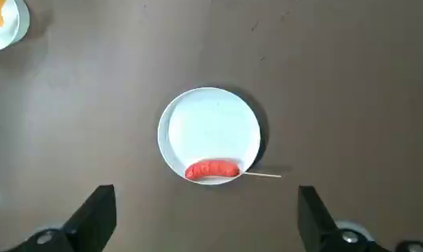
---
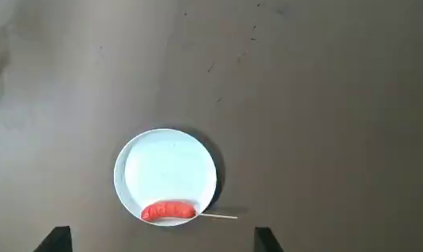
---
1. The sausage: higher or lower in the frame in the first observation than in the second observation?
higher
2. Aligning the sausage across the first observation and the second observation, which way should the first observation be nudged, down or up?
down
